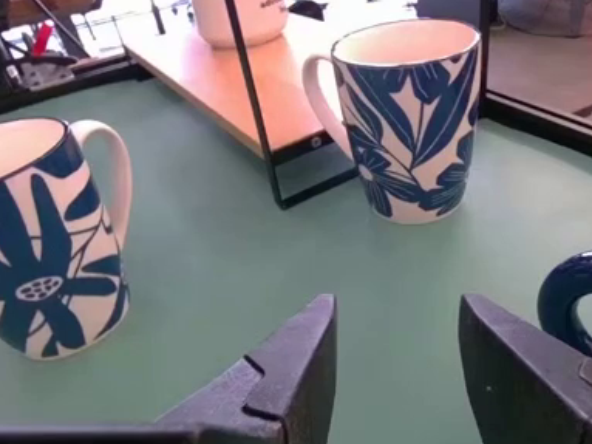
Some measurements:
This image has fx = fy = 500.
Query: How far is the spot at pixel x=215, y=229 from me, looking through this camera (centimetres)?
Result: 36.4 cm.
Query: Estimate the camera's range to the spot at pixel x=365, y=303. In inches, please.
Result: 10.8 in.
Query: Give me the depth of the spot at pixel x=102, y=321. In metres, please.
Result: 0.286 m.
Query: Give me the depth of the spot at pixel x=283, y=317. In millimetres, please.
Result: 276 mm.
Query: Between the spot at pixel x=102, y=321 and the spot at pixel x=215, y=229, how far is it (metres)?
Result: 0.104 m.
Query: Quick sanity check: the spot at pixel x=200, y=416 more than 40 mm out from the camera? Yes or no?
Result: Yes.
